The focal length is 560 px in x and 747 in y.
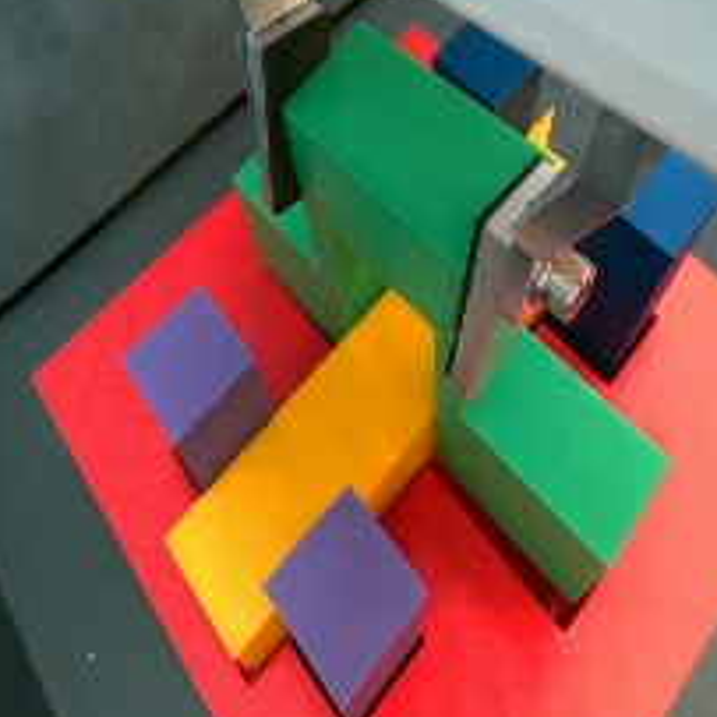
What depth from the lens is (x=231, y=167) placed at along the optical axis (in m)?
0.339

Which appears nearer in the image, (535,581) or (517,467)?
(517,467)

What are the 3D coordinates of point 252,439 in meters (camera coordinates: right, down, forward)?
(-0.036, 0.021, 0.187)

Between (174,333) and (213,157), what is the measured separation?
0.200m

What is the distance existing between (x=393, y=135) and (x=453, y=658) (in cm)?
12.4

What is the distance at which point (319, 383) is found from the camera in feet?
0.613

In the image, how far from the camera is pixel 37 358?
0.964 ft

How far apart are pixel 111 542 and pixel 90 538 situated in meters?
0.011

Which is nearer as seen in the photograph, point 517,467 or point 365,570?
point 365,570

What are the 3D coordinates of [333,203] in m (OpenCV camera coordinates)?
(-0.007, -0.033, 0.157)

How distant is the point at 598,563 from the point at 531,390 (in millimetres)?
42

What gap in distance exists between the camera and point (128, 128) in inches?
12.69

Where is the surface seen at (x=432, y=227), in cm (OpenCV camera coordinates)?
(1.7, -2.3, 12.9)

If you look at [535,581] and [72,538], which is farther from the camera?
[72,538]

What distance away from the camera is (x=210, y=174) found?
1.110 feet

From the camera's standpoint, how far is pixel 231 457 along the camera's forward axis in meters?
0.184

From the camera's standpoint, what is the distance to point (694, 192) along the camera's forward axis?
178 millimetres

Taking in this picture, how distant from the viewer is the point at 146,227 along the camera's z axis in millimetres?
325

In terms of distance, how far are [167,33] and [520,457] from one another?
283 mm

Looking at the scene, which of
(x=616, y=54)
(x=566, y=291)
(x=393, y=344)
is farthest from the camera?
(x=393, y=344)

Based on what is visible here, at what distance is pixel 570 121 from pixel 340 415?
4.17 inches

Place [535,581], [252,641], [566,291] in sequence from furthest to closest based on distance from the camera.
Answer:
[535,581]
[252,641]
[566,291]

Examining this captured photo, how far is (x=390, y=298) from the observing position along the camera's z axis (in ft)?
0.652
